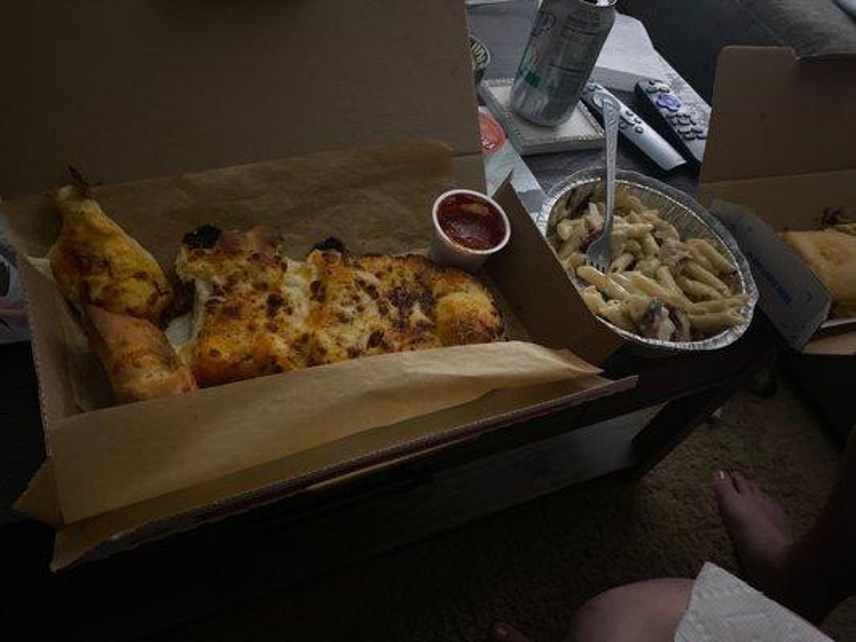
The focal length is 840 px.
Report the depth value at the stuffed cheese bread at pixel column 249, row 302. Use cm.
The camera is 53.8 cm from the stuffed cheese bread at pixel column 249, row 302.

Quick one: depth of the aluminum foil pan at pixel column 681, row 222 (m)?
I'd estimate 0.668 m.

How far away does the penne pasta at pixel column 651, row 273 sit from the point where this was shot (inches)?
It's roughly 24.7 in from the lens.

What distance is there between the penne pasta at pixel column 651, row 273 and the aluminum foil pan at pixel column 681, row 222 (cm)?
Roughly 6.9 cm.

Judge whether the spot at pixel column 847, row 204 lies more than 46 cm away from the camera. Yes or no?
Yes.

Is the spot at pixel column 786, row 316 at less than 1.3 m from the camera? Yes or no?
Yes.

